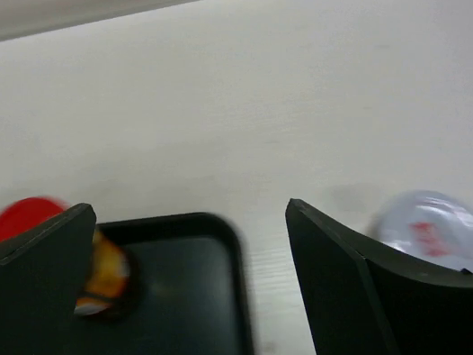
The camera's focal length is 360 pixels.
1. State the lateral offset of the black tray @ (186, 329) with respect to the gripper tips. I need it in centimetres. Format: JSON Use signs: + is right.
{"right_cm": -0.7}
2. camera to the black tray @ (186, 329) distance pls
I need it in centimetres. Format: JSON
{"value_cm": 29.6}
